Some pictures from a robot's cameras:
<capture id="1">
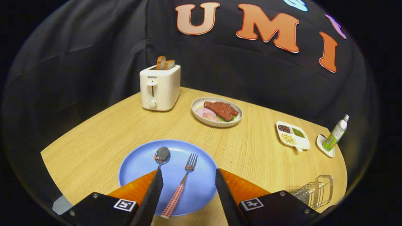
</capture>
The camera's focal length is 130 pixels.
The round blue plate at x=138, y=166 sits 234 mm from the camera.
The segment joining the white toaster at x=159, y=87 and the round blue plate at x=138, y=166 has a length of 304 mm.
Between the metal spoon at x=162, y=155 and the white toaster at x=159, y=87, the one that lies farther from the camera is the white toaster.
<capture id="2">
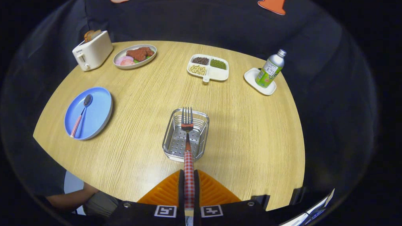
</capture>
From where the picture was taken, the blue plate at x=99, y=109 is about 321 mm away.
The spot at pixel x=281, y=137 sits 361 mm from the camera.
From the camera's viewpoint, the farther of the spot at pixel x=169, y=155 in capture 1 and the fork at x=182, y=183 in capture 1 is the spot at pixel x=169, y=155 in capture 1.
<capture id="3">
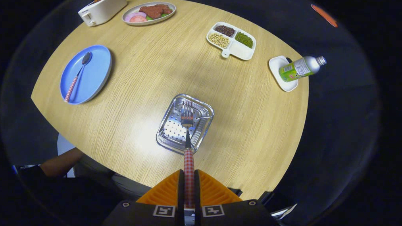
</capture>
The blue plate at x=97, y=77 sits 266 mm from the camera.
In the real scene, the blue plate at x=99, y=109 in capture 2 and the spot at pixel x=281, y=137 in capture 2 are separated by 600 mm, point to point.
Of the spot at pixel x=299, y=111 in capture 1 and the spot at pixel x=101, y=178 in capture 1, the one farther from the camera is the spot at pixel x=299, y=111 in capture 1.
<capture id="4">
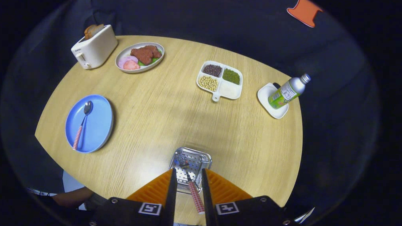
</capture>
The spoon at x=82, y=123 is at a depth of 282 mm.
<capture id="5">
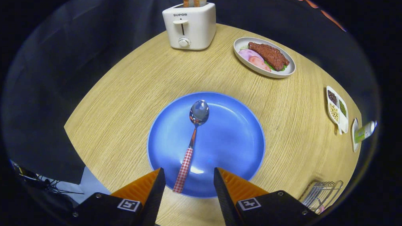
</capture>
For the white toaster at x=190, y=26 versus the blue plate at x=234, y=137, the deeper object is the white toaster.
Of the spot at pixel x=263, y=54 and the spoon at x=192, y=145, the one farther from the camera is the spot at pixel x=263, y=54.
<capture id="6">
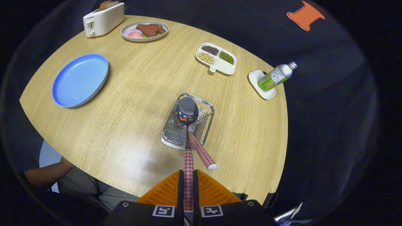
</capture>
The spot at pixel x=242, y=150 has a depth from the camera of 349 mm.
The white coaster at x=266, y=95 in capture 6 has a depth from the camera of 464 mm.
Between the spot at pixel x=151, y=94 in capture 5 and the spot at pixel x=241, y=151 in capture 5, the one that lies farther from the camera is the spot at pixel x=151, y=94 in capture 5.
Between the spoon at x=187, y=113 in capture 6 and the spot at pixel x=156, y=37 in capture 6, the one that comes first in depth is the spoon at x=187, y=113 in capture 6.
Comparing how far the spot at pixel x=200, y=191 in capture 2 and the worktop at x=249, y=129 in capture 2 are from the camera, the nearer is the spot at pixel x=200, y=191 in capture 2.
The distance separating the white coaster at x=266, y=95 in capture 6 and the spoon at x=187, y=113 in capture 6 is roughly 390 mm.
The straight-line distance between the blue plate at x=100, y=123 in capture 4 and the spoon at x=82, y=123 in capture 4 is 78 mm.
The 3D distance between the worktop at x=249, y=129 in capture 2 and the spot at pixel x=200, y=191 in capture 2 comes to 306 mm.
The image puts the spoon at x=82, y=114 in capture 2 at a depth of 295 mm.
